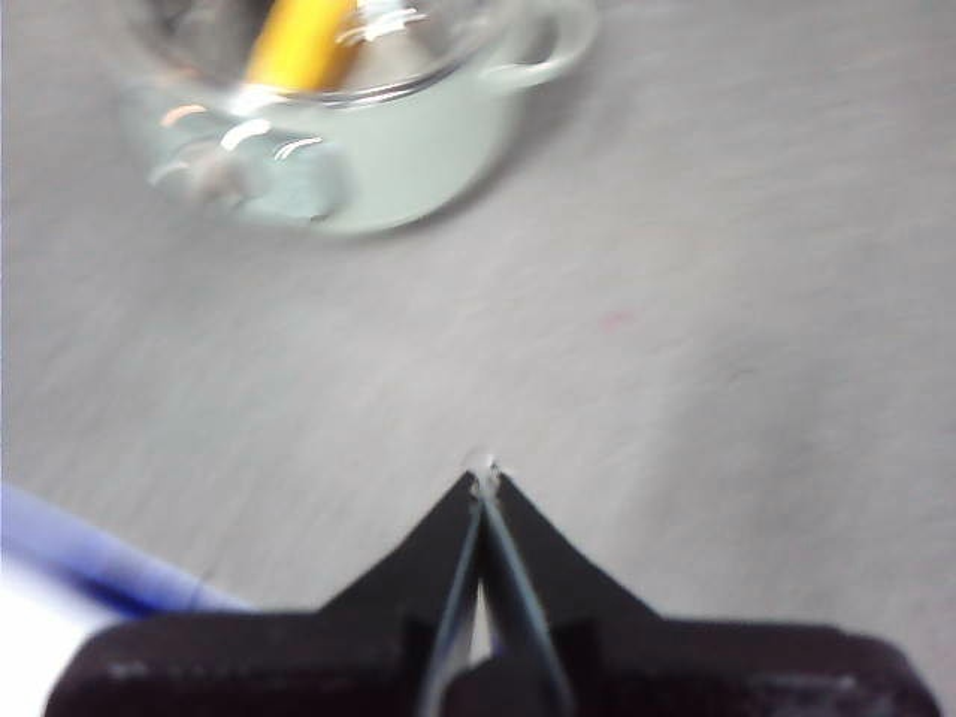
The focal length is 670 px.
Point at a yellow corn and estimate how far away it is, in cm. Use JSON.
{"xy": [299, 39], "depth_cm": 40.3}
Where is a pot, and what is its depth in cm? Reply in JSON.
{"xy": [374, 148], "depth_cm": 35.5}
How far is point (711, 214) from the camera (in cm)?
48.5
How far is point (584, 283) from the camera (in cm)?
45.7
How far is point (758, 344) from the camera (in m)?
0.450
